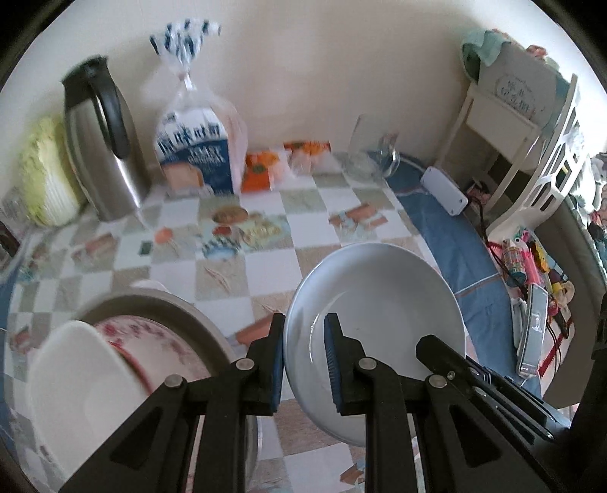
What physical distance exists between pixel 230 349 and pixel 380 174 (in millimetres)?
403

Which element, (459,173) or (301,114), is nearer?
(301,114)

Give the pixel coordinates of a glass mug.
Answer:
[372,152]

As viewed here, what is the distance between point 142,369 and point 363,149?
0.473 metres

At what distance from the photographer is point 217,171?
1.010 ft

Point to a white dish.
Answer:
[84,387]

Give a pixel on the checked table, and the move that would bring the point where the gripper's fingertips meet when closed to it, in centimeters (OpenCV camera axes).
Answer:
(266, 262), offset (-4.6, -3.3, 16.2)

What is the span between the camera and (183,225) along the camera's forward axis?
307 mm

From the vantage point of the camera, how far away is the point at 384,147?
0.358m

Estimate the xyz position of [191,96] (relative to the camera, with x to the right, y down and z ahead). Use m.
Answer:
(-0.153, -0.226, 0.234)

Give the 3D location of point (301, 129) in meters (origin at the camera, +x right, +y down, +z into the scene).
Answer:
(-0.002, -0.275, 0.434)

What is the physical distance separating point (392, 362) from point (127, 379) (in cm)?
24.0

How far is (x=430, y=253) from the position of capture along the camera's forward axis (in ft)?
1.111

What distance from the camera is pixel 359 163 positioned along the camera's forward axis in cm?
42.1

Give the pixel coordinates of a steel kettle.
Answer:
[103,159]

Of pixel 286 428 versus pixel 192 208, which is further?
pixel 192 208

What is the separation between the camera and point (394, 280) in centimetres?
15.1

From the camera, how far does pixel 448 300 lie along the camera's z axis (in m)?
0.132

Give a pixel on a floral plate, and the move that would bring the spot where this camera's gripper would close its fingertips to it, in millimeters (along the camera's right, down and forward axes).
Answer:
(152, 341), offset (-140, 41, 44)

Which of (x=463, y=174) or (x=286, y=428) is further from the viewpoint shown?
(x=463, y=174)

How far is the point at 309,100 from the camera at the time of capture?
38.1 centimetres

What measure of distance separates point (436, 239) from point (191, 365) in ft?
1.324

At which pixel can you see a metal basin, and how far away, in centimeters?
(197, 322), 18.0 centimeters
